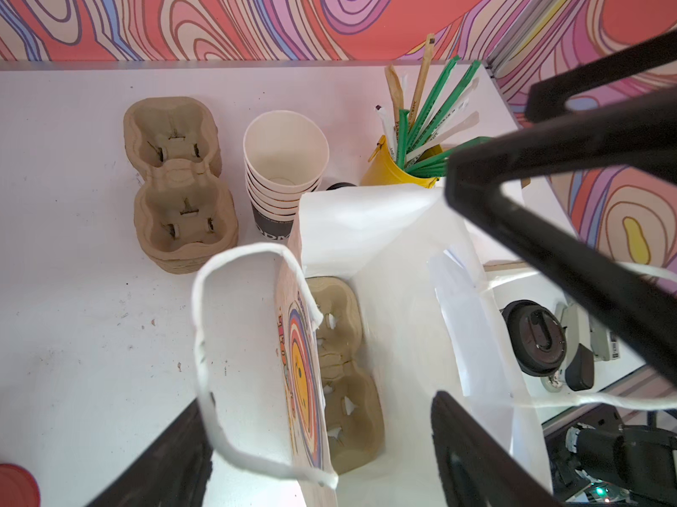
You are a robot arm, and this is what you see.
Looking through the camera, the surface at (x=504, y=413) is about 7 inches away.
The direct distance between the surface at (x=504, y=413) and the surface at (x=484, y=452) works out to 5 inches.
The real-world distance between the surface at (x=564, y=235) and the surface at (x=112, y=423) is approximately 17 inches.
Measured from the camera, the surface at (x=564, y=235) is 3 inches away.
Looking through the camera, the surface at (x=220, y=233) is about 14 inches away.
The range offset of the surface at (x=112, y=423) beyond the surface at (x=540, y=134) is 10 inches.
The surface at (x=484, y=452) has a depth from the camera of 3 inches.
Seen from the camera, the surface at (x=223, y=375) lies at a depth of 14 inches.
